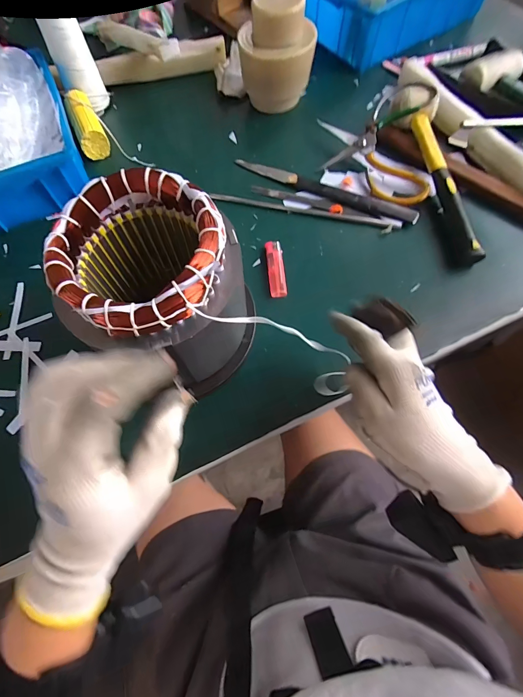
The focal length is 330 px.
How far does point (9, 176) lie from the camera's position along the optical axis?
0.40m

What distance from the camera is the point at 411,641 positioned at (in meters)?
0.35

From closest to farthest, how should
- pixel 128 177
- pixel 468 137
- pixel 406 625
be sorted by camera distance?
1. pixel 128 177
2. pixel 406 625
3. pixel 468 137

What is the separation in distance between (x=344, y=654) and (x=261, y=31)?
29.23 inches

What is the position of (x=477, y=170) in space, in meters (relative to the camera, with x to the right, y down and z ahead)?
(0.297, -0.249, 0.488)

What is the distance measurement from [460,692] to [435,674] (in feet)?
0.08

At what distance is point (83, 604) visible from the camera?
18.8 centimetres

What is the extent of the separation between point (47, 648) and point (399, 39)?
882mm

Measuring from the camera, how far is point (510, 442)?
1101mm

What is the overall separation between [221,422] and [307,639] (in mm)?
231

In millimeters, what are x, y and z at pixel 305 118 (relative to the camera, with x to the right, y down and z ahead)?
(66, -374, 540)

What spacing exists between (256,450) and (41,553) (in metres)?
0.92

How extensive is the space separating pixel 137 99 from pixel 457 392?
1.22m

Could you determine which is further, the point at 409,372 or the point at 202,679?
the point at 202,679

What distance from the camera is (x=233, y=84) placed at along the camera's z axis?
546 mm

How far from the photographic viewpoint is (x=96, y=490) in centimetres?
16.0

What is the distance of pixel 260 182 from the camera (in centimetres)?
48.4

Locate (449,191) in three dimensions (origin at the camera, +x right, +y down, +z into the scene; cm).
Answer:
(23.9, -20.4, 45.0)

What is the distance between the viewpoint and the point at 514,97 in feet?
1.68

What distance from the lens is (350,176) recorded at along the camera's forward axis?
19.07 inches

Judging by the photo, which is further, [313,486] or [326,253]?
[313,486]

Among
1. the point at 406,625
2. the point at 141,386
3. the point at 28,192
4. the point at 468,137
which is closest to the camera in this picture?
the point at 141,386

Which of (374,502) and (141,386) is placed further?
(374,502)
